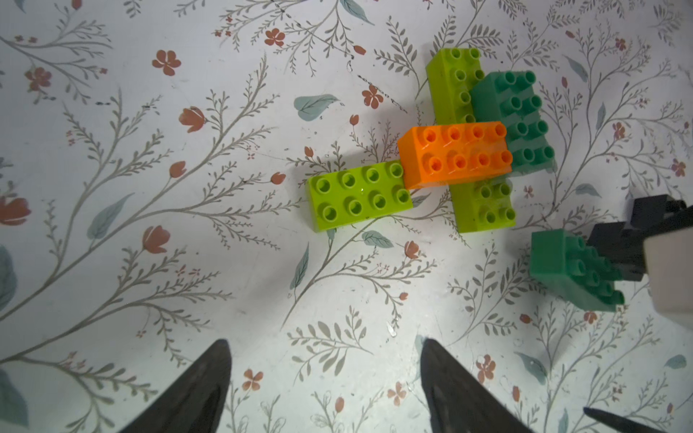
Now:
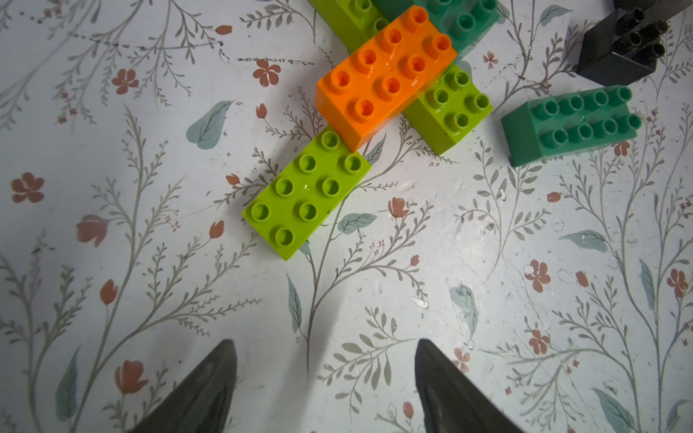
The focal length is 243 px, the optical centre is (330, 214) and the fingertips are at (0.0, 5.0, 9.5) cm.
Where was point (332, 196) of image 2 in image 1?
[377, 208]
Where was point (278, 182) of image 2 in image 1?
[346, 174]
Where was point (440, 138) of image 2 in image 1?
[468, 221]
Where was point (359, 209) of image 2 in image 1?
[384, 232]
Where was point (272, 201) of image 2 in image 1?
[334, 184]
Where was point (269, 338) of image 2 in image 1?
[269, 280]
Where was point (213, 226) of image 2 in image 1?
[276, 174]
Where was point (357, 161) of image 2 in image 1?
[406, 197]
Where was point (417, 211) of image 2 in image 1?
[423, 262]
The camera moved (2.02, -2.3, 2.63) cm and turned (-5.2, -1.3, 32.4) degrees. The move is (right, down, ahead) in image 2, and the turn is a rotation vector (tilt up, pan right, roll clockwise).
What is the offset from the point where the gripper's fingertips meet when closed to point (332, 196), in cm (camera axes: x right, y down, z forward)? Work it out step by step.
Same point in image 1: (377, 208)
Lens distortion: small
With the camera's turn undone = (377, 208) rotated by (5.2, 1.3, -32.4) degrees = (366, 161)
Parallax in y = 161 − 196 = -35 px
Pixels from centre = 161 − 214 = -53 px
Depth = (focal length × move down − pixels from centre × move ahead) / parallax = (243 × (-2.3) − (-53) × 2.63) / (-35) = (-558.9 − (-139.39)) / (-35) = -419.51 / (-35) = 12.0 cm
Right of the camera = (x − centre x) × depth / focal length = (332 − 330) × 12.0 / 243 = 0.1 cm
Down from the camera = (y − centre y) × depth / focal length = (196 − 214) × 12.0 / 243 = -0.9 cm
Offset = (right, down, depth) − fingertips = (0.1, -0.9, 12.0) − (0.0, 5.0, 9.5) = (0.1, -5.9, 2.5) cm
Between the fingers? no
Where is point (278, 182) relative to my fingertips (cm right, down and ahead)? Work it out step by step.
Same point in image 1: (346, 174)
Lens distortion: small
With the camera's turn undone = (346, 174) rotated by (5.2, 1.3, -32.4) degrees = (321, 148)
Parallax in x = 321 − 278 = 43 px
Pixels from centre = 321 − 330 = -9 px
Depth = (focal length × move right − pixels from centre × move ahead) / parallax = (243 × 2.02 − (-9) × 2.63) / 43 = (490.86 − (-23.67)) / 43 = 514.53 / 43 = 12.0 cm
Right of the camera = (x − centre x) × depth / focal length = (278 − 330) × 12.0 / 243 = -2.6 cm
Down from the camera = (y − centre y) × depth / focal length = (182 − 214) × 12.0 / 243 = -1.6 cm
Offset = (right, down, depth) − fingertips = (-2.6, -1.6, 12.0) − (0.0, 5.0, 9.5) = (-2.6, -6.6, 2.5) cm
Between the fingers? no
